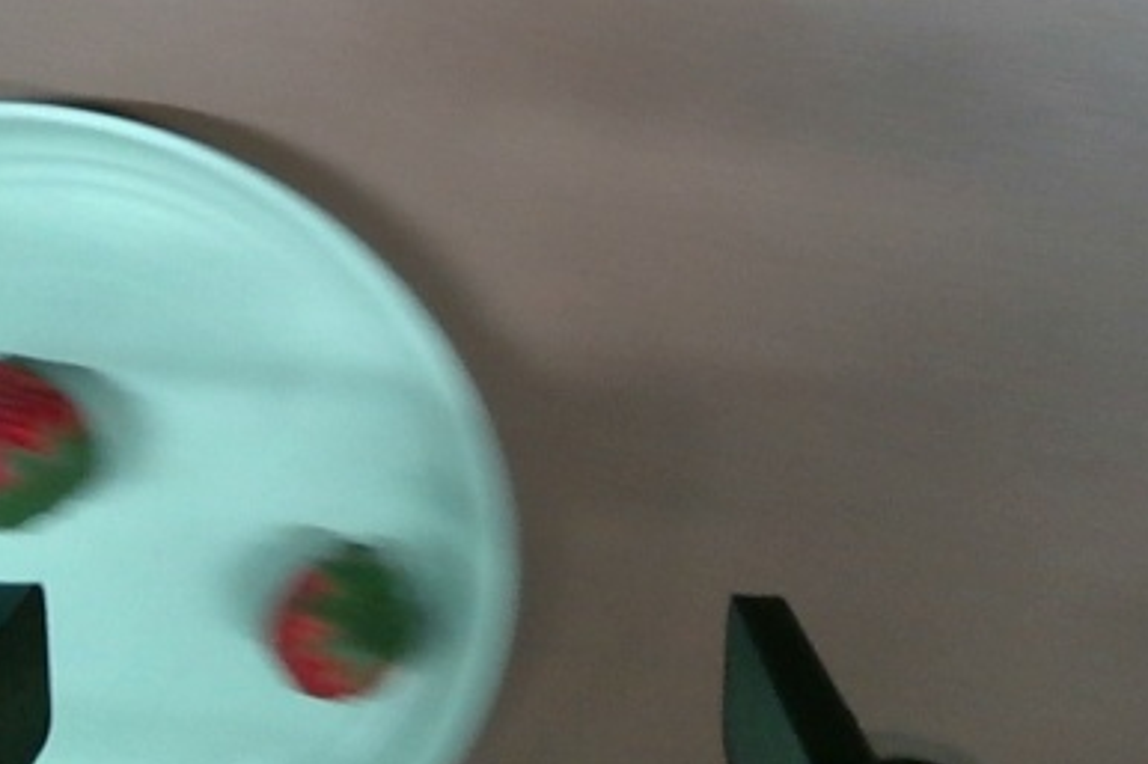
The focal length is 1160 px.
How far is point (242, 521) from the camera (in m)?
0.262
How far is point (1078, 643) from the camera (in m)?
0.280
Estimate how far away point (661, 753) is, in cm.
28.7
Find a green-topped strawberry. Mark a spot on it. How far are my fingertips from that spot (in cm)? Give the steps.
Where the fingertips would meet: at (389, 659), depth ≈ 16.4 cm
Green-topped strawberry: at (349, 610), depth ≈ 24.5 cm
Ahead = object depth − fingertip depth = 24.5 − 16.4 = 8.1 cm
Right of the fingertips ≈ -1.4 cm
Down from the fingertips ≈ 2.0 cm
Total distance = √(ahead² + right² + down²) = √(8.1² + (-1.4)² + 2.0²) = 8.5 cm
